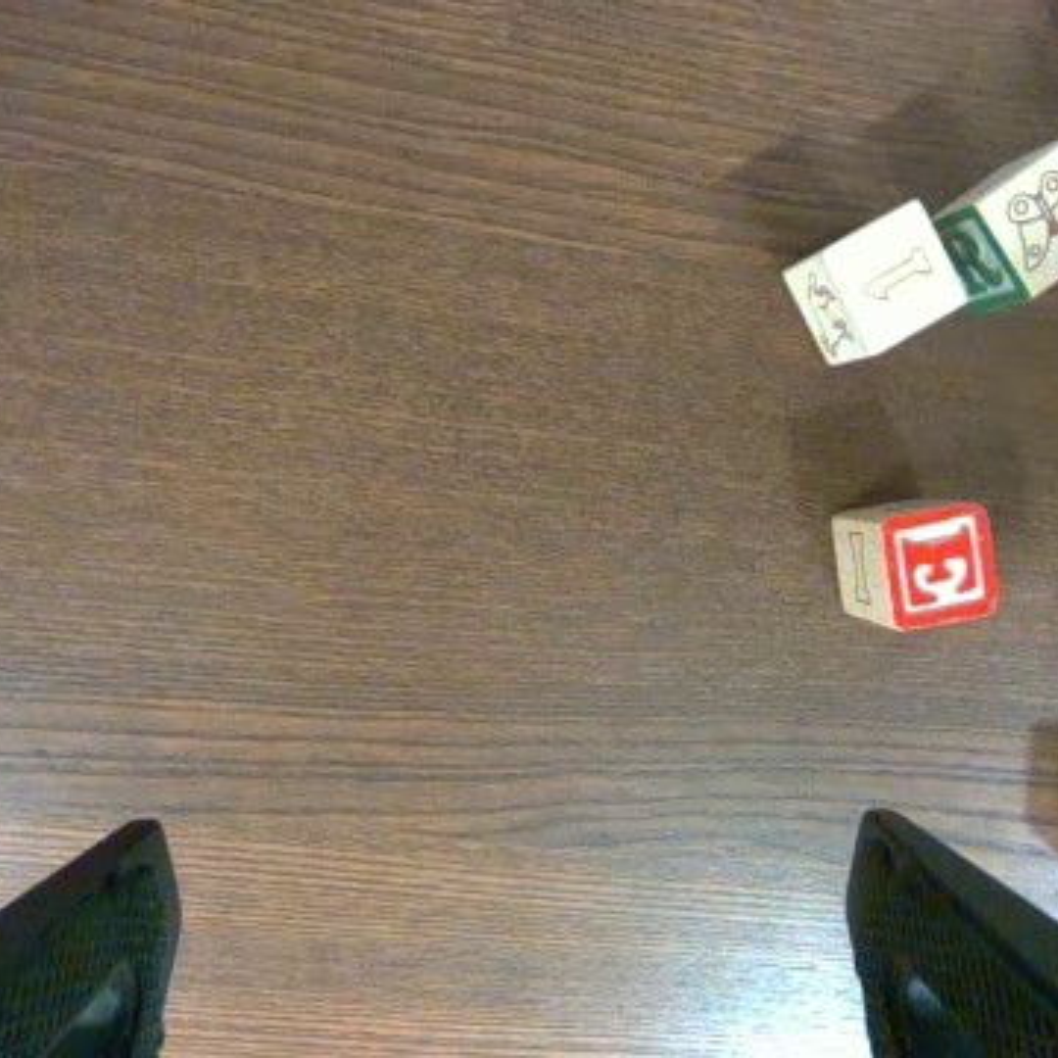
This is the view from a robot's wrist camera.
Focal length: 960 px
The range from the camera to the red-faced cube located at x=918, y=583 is 9.8 inches.
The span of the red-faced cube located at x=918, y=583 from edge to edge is 1.6 inches.
